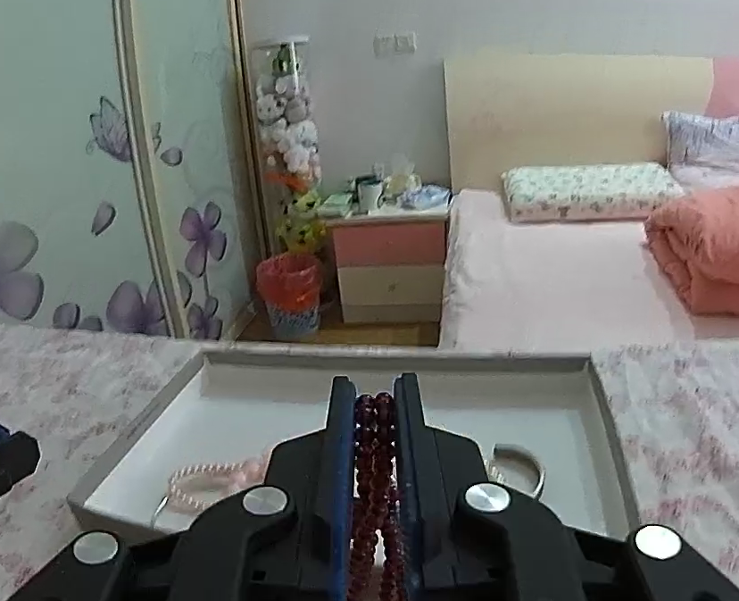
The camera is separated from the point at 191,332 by 189 cm.
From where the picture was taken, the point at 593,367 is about 38 cm away.
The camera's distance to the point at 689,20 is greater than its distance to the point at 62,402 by 138 cm.
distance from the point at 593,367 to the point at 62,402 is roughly 46 cm
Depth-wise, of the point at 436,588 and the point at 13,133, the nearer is the point at 436,588.
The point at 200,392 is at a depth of 46 cm.
